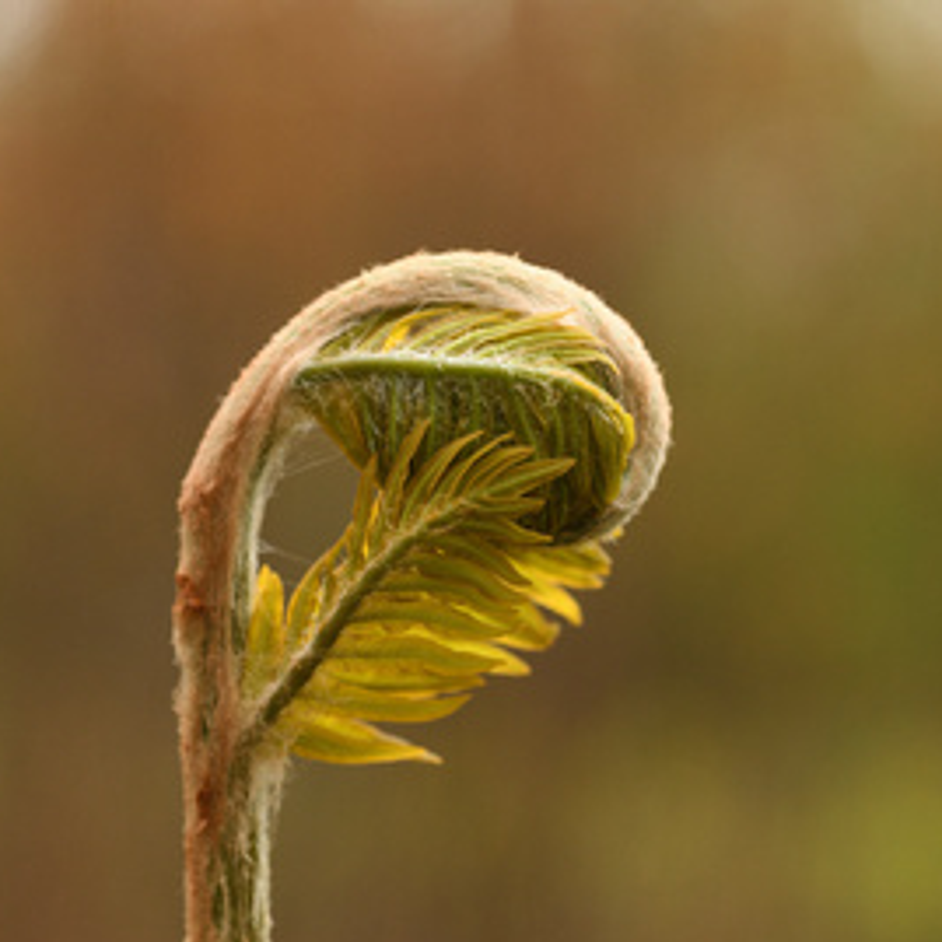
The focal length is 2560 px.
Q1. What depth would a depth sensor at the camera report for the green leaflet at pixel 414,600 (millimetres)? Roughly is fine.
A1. Roughly 166 mm.

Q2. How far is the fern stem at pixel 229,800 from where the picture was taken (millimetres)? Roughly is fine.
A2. Roughly 164 mm.

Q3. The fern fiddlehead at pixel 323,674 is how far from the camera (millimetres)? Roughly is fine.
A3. Roughly 165 mm.

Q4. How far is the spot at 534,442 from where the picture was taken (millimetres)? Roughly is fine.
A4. Roughly 160 mm.

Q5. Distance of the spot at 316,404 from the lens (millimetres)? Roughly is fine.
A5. Roughly 163 mm.

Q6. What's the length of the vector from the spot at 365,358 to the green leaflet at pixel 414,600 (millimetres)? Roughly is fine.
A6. Roughly 16 mm.

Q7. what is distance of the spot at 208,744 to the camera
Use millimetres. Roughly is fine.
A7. Roughly 164 mm.

